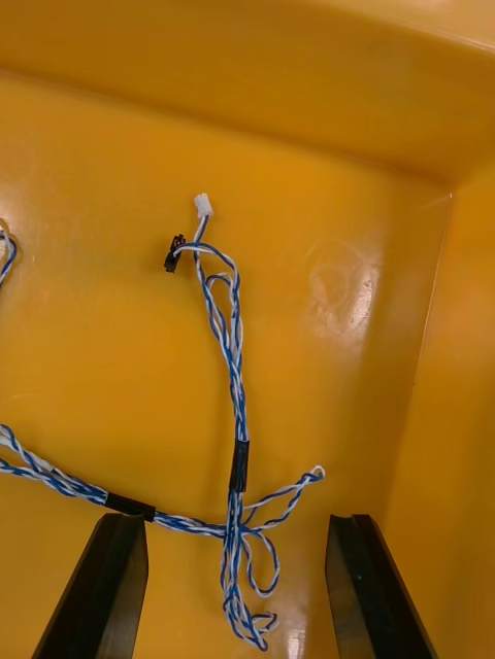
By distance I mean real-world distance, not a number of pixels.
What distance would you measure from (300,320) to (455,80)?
0.305 feet

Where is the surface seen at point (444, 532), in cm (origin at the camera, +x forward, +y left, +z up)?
(14.3, -7.4, -7.3)

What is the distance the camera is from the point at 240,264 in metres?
0.162

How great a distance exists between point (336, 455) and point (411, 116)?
13.1 centimetres

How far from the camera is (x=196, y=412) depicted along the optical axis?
162 millimetres

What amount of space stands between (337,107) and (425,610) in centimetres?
18.1

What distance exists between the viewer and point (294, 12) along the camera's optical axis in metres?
0.105

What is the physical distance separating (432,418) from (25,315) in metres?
0.163

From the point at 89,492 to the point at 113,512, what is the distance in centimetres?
1.4

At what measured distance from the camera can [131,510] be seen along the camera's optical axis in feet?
0.515

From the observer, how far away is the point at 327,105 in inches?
5.50

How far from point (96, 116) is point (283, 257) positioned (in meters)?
0.089

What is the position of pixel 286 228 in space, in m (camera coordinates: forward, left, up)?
(0.164, -0.019, 0.041)

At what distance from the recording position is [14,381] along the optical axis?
0.499 ft

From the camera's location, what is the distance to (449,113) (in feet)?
0.431

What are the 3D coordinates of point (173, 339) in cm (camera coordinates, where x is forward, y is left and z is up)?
(15.9, 2.5, -0.4)

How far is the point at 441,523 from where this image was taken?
0.145 meters

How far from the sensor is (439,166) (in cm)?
16.2
